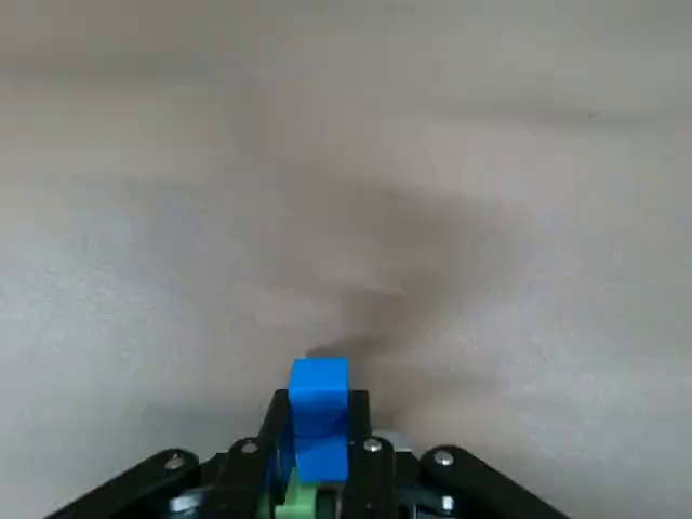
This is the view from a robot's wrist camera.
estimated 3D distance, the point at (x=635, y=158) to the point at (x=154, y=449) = 8.3 in
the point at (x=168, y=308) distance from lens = 6.3 in
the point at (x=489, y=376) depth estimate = 6.0 in
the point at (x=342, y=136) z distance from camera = 5.4 in
